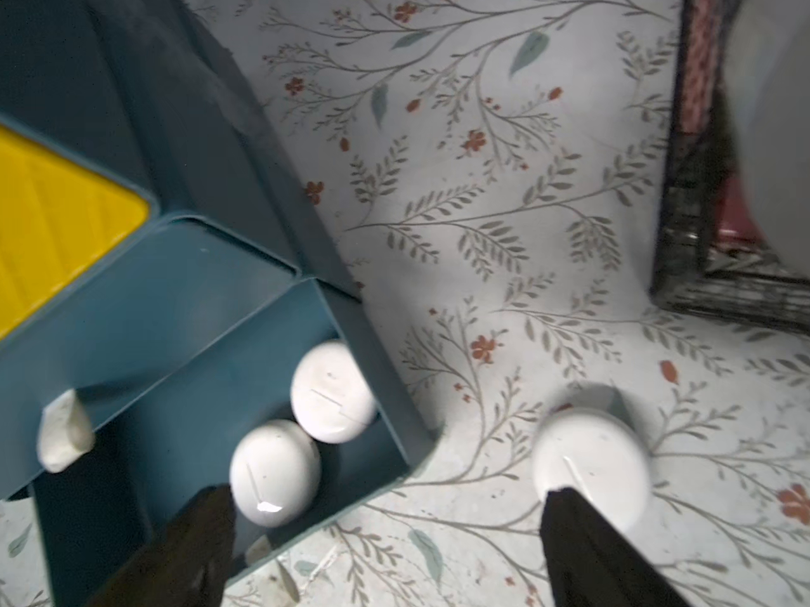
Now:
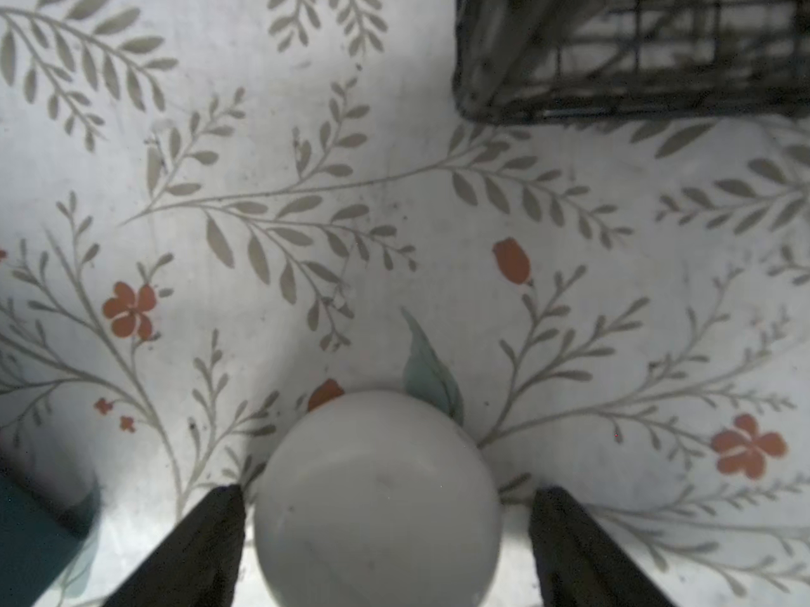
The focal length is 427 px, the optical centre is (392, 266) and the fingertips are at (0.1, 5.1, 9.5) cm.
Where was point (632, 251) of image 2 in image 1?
[732, 381]
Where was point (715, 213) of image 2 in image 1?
[777, 374]
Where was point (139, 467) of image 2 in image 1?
[466, 420]
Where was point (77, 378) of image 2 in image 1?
[449, 371]
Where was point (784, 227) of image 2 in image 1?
out of view
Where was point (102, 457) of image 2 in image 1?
[449, 411]
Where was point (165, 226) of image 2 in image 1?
[507, 317]
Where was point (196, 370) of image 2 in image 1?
[505, 382]
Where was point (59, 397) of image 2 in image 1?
[439, 377]
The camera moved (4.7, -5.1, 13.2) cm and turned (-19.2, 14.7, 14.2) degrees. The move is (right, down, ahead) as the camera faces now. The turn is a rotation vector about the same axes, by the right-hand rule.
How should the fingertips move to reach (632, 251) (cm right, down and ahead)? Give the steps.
Match in image 1: (732, 381)
Lens distortion: small, but non-square pixels can throw off triangulation
Depth: about 8.8 cm
Right of the camera = (x - centre x) * depth / focal length = (632 - 392) * 8.8 / 427 = 4.9 cm
Down from the camera = (y - centre y) * depth / focal length = (251 - 266) * 8.8 / 427 = -0.3 cm
From the fingertips = (right, down, depth) - fingertips = (4.9, -0.3, 8.8) - (0.1, 5.1, 9.5) = (4.8, -5.4, -0.7) cm
Between the fingers? no
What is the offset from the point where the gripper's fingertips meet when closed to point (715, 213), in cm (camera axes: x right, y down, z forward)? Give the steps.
Match in image 1: (777, 374)
Lens distortion: small
Corrected for the turn = (777, 374) rotated by (19.2, -14.7, -14.2) degrees = (611, 154)
Shift in x = 611 - 715 = -104 px
Pixels from centre = 611 - 392 = 219 px
Depth = (focal length * move right - pixels from centre * move ahead) / shift = (427 * 4.7 - 219 * 13.2) / (-104) = (2006.9 - 2890.8) / (-104) = -883.9 / (-104) = 8.5 cm
Right of the camera = (x - centre x) * depth / focal length = (715 - 392) * 8.5 / 427 = 6.4 cm
Down from the camera = (y - centre y) * depth / focal length = (213 - 266) * 8.5 / 427 = -1.1 cm
From the fingertips = (right, down, depth) - fingertips = (6.4, -1.1, 8.5) - (0.1, 5.1, 9.5) = (6.3, -6.2, -1.0) cm
Between the fingers? no
